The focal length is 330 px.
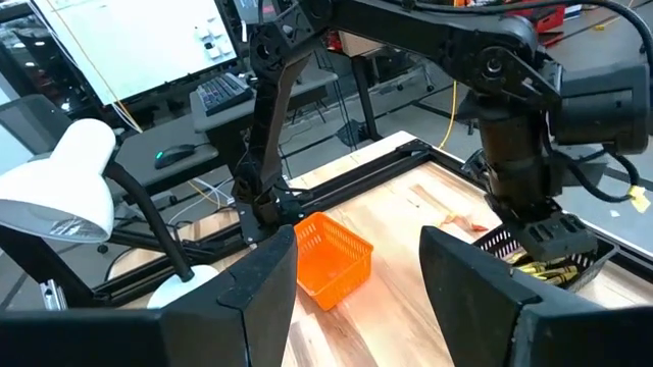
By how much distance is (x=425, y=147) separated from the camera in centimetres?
75.7

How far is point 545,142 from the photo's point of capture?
12.50 inches

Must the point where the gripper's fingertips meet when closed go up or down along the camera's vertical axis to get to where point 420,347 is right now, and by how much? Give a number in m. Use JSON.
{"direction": "down", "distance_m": 0.179}

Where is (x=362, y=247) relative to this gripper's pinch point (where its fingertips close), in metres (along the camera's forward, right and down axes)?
(0.382, 0.034, 0.077)

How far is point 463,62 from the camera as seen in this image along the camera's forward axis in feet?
0.978

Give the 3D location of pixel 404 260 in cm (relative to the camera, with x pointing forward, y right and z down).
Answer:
(51.5, 11.1, 12.1)

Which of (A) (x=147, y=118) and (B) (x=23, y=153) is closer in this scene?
(B) (x=23, y=153)

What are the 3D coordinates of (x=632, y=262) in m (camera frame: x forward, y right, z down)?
(0.397, 0.363, 0.097)

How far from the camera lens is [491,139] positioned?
1.054 feet

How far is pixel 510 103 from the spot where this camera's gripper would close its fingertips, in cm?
26.1

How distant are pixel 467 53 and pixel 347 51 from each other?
2126 millimetres

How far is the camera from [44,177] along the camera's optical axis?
13.80 inches

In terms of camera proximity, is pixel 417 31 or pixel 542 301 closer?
pixel 542 301

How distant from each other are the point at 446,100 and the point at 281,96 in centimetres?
301.3

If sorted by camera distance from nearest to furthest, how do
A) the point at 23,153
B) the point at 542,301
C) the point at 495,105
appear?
the point at 542,301, the point at 495,105, the point at 23,153

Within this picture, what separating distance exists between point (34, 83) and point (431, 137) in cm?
338.7

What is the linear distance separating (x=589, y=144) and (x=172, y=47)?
119.13 inches

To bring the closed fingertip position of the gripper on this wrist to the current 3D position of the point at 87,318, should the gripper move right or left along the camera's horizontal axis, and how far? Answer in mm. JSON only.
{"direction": "left", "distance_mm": 36}

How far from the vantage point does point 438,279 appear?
9.1 cm

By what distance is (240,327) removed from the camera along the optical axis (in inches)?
2.16

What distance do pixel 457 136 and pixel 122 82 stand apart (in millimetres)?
2671

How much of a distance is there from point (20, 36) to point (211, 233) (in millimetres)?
3301

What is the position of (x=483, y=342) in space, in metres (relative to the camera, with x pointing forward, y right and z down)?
(0.070, 0.032, 0.034)

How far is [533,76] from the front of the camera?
0.278m

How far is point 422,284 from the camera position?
467 mm

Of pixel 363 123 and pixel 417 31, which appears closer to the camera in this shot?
pixel 417 31

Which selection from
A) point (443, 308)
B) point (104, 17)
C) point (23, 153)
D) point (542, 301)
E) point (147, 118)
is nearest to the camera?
point (542, 301)
